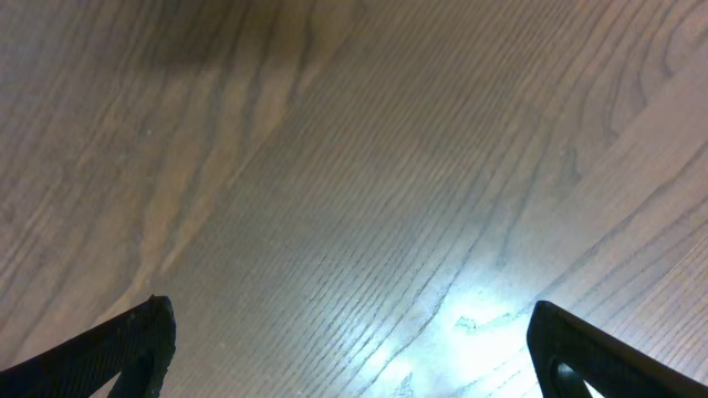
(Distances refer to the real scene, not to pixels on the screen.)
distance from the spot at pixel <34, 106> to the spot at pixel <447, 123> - 26.1 cm
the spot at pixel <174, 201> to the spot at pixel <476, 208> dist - 20.1 cm
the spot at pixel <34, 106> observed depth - 22.3 cm
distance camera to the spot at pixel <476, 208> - 24.1 cm
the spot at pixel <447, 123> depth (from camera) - 23.2 cm
